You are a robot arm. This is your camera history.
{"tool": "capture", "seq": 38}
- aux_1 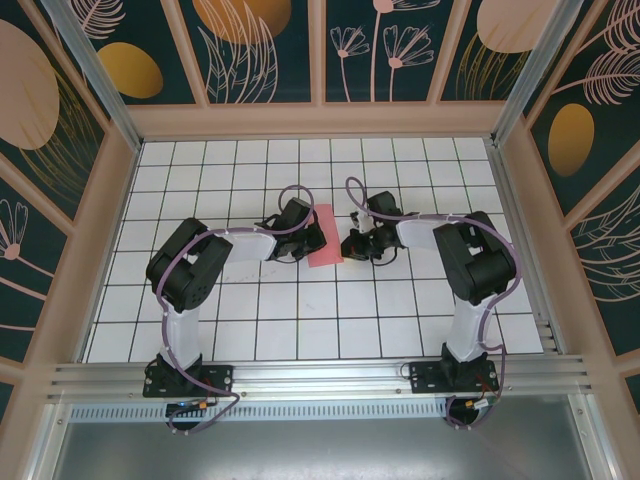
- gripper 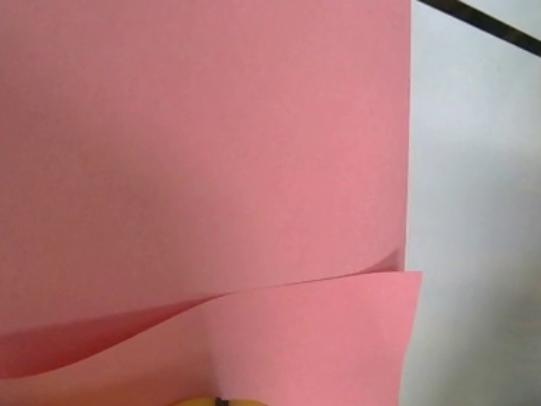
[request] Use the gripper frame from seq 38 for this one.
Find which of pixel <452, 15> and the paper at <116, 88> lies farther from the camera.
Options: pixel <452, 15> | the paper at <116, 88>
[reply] pixel <452, 15>
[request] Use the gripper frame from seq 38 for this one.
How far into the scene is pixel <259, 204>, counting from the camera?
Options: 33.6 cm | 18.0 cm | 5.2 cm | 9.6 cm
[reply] 9.6 cm
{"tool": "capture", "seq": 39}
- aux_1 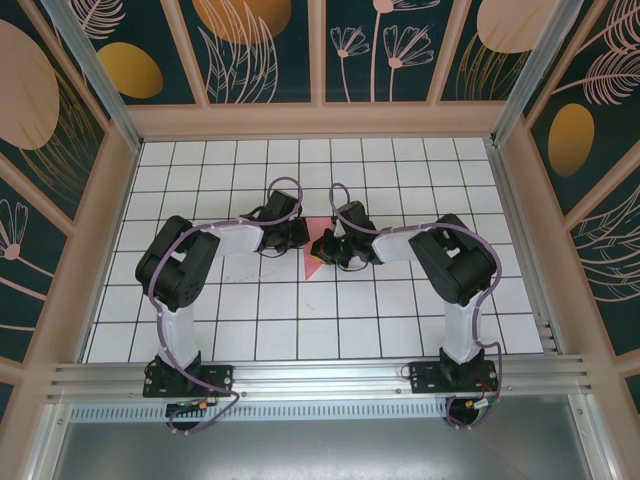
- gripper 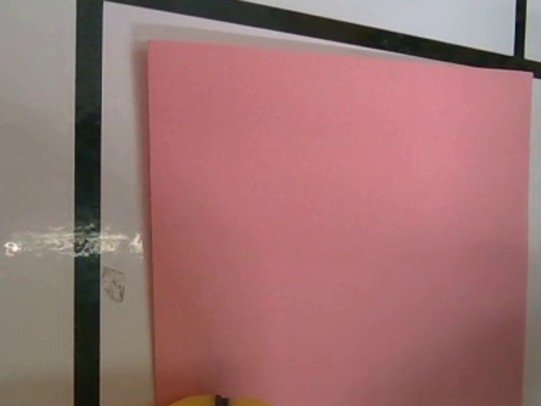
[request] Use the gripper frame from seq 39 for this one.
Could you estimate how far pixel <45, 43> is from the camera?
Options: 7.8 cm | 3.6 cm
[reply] 7.8 cm
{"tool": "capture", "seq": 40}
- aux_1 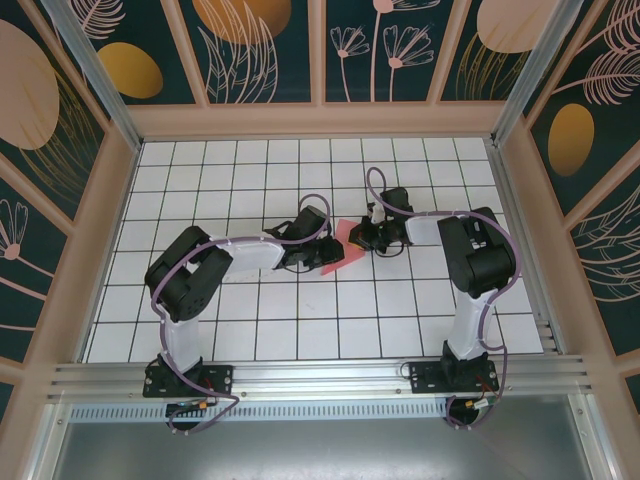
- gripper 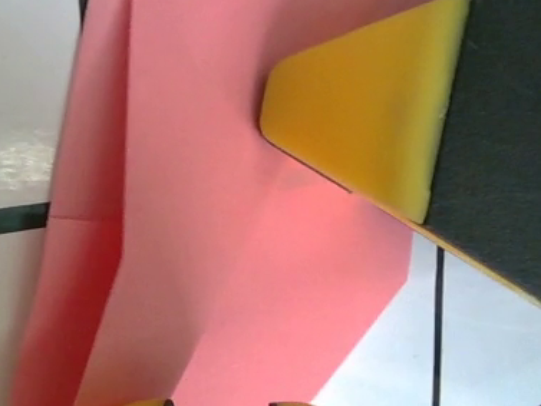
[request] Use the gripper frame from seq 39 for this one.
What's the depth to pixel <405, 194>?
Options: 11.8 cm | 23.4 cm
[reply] 11.8 cm
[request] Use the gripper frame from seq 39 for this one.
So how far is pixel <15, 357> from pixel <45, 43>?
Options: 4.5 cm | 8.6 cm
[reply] 4.5 cm
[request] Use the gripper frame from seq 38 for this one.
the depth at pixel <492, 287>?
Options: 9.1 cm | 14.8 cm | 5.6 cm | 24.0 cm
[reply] 14.8 cm
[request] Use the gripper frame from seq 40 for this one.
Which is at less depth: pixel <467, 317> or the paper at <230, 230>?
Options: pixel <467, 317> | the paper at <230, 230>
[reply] the paper at <230, 230>
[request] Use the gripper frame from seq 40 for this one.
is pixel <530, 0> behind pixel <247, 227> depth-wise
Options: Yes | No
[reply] No
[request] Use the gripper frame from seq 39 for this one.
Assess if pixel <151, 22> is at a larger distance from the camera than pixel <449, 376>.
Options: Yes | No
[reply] No
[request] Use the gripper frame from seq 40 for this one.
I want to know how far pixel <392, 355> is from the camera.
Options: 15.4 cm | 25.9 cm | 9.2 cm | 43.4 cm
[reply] 15.4 cm
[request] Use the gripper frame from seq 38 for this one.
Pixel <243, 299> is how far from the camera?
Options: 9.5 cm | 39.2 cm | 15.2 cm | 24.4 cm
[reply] 9.5 cm
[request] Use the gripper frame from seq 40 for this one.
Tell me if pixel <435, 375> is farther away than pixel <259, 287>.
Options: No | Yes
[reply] Yes
